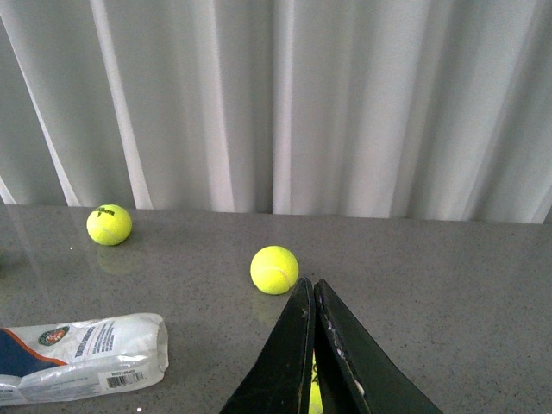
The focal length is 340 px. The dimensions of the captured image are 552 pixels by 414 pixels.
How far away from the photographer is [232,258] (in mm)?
569

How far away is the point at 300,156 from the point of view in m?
0.628

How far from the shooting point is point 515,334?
0.440 metres

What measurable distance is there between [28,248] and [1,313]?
0.154 meters

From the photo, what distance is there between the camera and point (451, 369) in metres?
0.395

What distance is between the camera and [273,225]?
0.664 meters

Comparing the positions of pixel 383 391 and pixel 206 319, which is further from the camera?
pixel 206 319

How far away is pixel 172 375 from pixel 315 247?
1.022 ft

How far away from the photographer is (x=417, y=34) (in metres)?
0.502

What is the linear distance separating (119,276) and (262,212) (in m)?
0.312

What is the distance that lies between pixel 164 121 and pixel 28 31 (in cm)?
23.6

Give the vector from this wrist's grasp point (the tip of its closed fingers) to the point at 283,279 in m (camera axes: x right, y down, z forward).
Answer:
(0.002, 0.071, 0.365)

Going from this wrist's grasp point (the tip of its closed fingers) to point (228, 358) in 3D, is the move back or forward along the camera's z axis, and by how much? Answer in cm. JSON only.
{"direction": "forward", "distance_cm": 29.9}

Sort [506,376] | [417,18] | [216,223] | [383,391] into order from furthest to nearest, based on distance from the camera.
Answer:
[216,223]
[417,18]
[506,376]
[383,391]

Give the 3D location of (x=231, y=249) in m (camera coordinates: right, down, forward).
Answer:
(-0.077, 0.066, 0.592)

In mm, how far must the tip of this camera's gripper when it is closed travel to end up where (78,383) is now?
341

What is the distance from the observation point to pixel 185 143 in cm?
65.6

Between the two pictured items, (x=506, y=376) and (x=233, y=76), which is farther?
(x=233, y=76)

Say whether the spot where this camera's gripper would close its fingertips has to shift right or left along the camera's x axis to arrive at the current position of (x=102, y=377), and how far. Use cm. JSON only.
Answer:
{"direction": "left", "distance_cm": 17.8}

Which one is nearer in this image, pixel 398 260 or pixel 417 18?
pixel 417 18

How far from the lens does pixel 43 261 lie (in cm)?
55.5

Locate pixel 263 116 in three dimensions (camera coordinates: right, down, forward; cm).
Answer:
(-2.4, -17.2, 62.7)

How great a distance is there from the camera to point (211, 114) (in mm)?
589

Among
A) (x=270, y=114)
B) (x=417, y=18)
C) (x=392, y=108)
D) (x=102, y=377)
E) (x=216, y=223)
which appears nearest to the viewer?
(x=102, y=377)

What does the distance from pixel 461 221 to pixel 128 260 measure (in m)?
0.631

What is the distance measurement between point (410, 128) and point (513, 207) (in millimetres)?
287

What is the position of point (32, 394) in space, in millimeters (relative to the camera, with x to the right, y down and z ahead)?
(-241, 181, 336)
